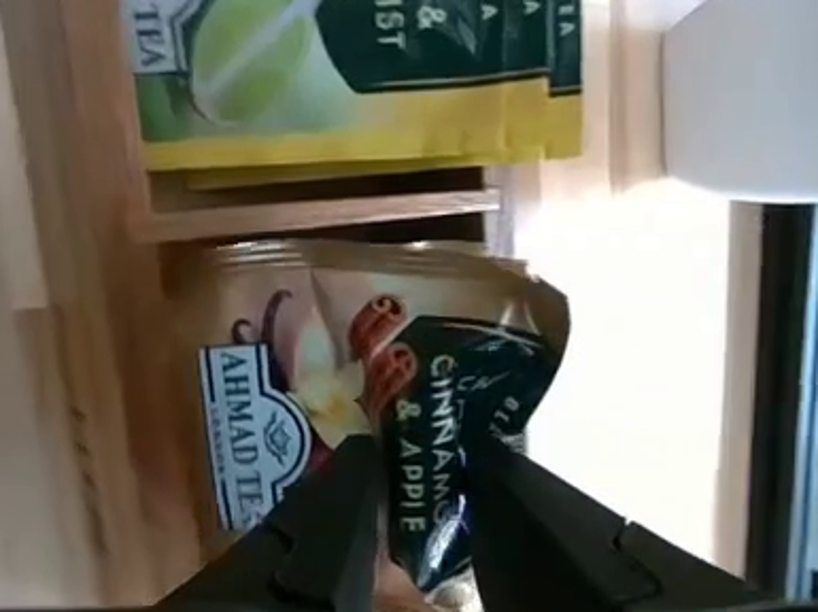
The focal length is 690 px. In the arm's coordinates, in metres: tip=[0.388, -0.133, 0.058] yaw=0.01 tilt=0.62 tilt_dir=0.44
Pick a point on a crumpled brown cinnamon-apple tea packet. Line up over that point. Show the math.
Crumpled brown cinnamon-apple tea packet: pixel (449, 419)
Going straight down, the gripper lands at: (264, 393)
Gap right in the picture ≈ -0.004 m
Gap up in the picture ≈ 0.009 m, after correcting for the viewing angle (in raw pixels, the point is below the landing spot)
Picture right, in the arm's axes = (cos(yaw), sin(yaw)) = (cos(0.01), sin(0.01)) = (1.000, 0.010)
Picture up, in the arm's axes = (-sin(yaw), cos(yaw)) = (-0.010, 1.000)
Move = gap right × picture right + gap up × picture up = -0.004 × (1.000, 0.010) + 0.009 × (-0.010, 1.000) = (-0.004, 0.009) m
New position = tip + move = (0.388, -0.133) + (-0.004, 0.009) = (0.384, -0.124) m
Distance to move = √((-0.004)² + 0.009²) = 0.010 m
Lined up already (within 0.02 m)? 0.010 < 0.02, so yes
